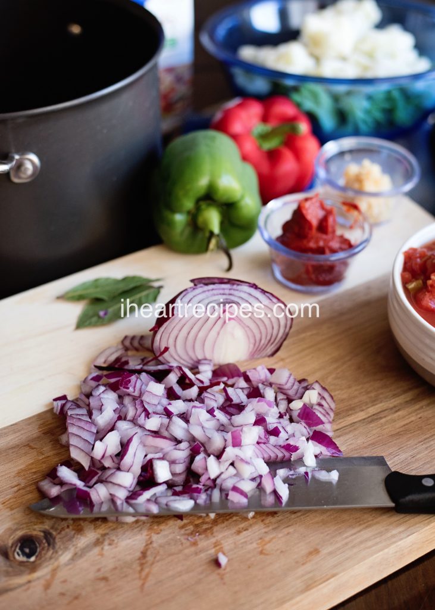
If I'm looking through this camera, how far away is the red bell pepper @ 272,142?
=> ~82.5 cm
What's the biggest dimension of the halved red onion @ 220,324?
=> ~8.4 cm
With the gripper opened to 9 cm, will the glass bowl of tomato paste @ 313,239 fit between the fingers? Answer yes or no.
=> yes
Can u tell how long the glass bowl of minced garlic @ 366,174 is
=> ~7.6 cm
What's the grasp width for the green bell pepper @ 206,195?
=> ~7.1 cm
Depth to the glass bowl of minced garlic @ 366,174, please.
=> ~76.4 cm
